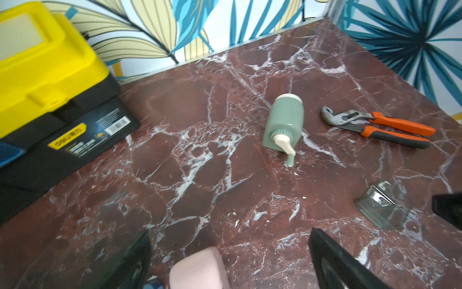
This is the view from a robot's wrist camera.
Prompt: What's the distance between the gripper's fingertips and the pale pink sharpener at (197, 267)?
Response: ~121 mm

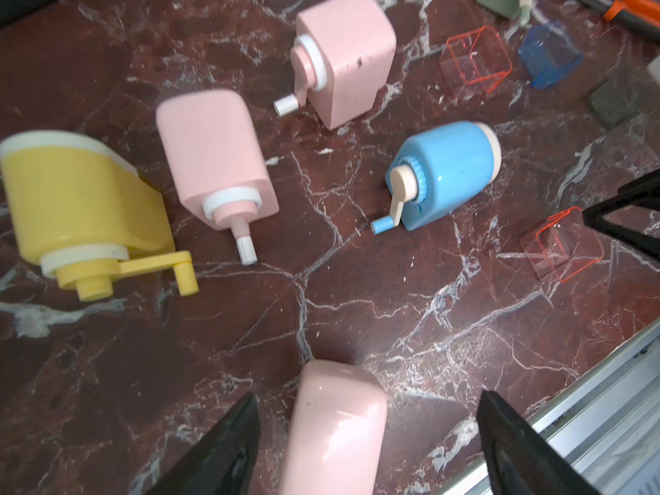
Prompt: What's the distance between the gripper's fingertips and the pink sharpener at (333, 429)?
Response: ~77 mm

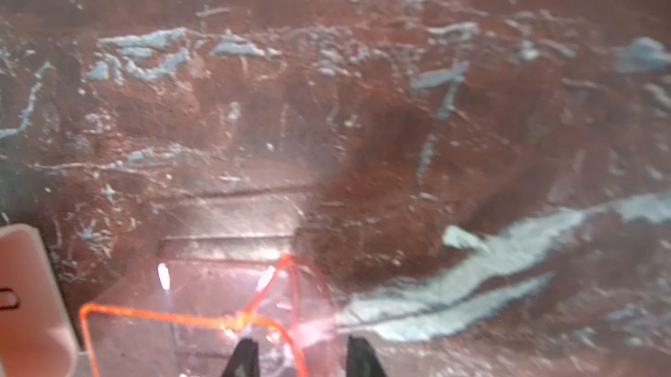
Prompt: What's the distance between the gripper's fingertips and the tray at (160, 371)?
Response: ~72 mm

